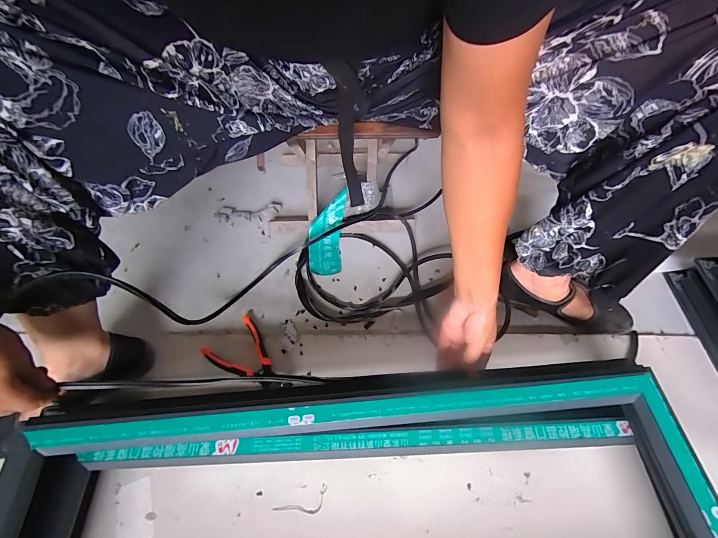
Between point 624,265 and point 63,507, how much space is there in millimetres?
796

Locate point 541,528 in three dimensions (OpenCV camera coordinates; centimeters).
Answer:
(25.6, 36.4, 47.4)

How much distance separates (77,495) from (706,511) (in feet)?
2.507

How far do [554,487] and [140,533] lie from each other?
0.595 meters

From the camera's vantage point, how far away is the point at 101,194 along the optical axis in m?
0.391

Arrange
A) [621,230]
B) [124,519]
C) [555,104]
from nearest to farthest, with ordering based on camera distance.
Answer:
[555,104] < [621,230] < [124,519]

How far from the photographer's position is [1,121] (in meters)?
0.279

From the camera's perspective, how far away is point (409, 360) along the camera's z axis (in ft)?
1.942

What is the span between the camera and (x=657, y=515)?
472 mm

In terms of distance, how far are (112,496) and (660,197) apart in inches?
32.33

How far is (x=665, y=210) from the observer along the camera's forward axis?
1.272 feet

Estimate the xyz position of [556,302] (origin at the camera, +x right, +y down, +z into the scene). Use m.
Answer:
(0.343, 0.058, 0.586)

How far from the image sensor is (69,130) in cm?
31.7

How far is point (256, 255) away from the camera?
729mm

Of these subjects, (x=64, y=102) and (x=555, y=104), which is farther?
(x=555, y=104)

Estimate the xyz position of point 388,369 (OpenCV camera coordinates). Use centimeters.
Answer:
(5.1, 17.8, 59.5)

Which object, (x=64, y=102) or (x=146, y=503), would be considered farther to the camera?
(x=146, y=503)

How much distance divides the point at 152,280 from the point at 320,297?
1.117 ft

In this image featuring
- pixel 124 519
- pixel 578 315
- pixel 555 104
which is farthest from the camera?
pixel 578 315

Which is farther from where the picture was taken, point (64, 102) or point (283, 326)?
point (283, 326)

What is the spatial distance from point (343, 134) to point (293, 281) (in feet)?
1.098

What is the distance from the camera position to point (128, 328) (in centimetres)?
61.5

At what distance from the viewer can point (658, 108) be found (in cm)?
31.5
